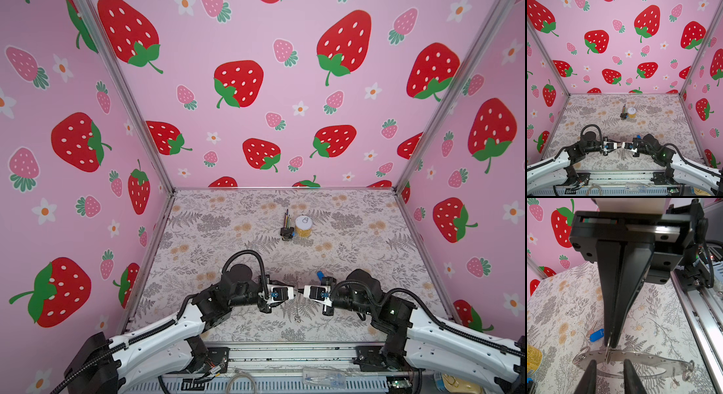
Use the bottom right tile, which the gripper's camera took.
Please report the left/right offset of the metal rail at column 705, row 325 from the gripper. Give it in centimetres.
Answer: 19.9 right
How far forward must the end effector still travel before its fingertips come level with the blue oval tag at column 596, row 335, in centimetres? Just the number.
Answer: 19.7
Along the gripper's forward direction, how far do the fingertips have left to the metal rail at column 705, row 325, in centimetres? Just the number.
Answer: 13.5
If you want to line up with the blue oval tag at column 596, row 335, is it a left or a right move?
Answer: left
